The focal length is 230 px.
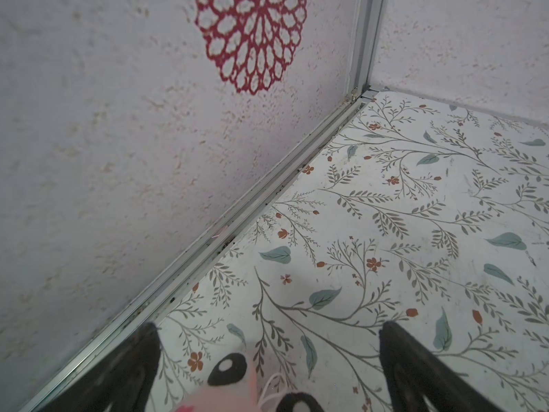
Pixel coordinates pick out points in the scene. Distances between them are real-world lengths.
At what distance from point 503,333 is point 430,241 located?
3.19 inches

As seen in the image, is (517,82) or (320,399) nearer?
(320,399)

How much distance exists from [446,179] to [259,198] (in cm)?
22.7

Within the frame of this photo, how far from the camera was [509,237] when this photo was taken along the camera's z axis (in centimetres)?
22.7

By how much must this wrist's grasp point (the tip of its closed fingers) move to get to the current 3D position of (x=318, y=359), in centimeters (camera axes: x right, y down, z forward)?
(3.7, 6.4, 9.1)

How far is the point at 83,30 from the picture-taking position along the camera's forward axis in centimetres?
15.0

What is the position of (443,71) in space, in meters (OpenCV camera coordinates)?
(0.278, -0.207, 0.382)

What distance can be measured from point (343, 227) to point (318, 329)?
0.10m

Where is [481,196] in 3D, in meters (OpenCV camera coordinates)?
(0.228, -0.010, 0.257)

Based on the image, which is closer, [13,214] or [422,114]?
[13,214]

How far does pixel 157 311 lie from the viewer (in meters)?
0.24

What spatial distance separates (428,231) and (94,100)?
1.039 feet

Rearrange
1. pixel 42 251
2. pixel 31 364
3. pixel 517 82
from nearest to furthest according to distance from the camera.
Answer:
pixel 42 251
pixel 31 364
pixel 517 82

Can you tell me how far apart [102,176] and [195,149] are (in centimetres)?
9.1

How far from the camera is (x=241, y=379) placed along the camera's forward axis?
0.494 feet

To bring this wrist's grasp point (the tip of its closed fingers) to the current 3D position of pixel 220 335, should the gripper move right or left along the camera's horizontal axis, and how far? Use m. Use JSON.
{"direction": "left", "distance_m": 0.045}

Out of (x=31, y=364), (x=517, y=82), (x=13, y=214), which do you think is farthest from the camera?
(x=517, y=82)

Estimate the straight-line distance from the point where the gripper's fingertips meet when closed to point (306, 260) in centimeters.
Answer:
14.4

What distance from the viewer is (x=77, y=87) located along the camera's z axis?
0.522 ft

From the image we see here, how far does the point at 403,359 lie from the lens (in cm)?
7.9

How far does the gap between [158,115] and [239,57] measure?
10.9 centimetres

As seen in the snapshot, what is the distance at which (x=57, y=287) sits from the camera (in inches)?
7.95

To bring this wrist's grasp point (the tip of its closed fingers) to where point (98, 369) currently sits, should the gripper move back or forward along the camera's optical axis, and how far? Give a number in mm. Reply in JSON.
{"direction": "back", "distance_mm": 24}

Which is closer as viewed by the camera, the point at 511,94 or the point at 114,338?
the point at 114,338

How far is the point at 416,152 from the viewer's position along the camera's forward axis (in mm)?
307

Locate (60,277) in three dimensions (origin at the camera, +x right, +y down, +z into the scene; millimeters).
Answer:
(-189, 59, 201)

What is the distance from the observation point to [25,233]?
172 millimetres
